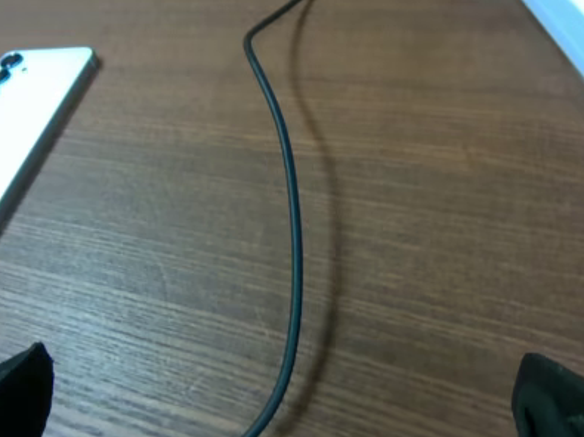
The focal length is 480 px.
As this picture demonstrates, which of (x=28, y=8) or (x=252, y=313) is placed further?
(x=28, y=8)

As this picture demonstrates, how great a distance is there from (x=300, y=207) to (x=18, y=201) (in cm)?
14.1

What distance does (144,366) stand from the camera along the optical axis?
174 millimetres

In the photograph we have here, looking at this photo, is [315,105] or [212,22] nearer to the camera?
[315,105]

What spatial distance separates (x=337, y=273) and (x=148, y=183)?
0.335 feet

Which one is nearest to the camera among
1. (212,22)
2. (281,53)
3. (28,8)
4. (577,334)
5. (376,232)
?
(577,334)

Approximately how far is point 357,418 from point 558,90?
6.76 inches

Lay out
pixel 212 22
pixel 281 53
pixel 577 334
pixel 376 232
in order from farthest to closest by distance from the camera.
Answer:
pixel 212 22, pixel 281 53, pixel 376 232, pixel 577 334

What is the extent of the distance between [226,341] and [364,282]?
0.05 m

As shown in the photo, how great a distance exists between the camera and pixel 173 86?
0.872 feet

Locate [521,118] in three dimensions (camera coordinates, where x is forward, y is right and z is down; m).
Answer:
(0.212, 0.102, -0.044)

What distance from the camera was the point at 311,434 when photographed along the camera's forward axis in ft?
0.50

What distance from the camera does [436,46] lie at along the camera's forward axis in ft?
0.82

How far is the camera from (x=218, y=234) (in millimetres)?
202

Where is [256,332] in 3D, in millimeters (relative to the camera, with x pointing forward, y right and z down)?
(174, -13, 41)

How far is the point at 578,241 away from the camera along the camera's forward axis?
0.17m

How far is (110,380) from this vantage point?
6.80 inches

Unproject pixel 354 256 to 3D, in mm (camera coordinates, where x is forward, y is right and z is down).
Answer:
(186, 24, 14)

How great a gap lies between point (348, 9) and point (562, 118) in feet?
0.46

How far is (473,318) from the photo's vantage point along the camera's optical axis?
0.542ft

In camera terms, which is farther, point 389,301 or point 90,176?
point 90,176

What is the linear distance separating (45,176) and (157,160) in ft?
0.20

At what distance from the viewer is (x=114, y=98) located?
0.879ft
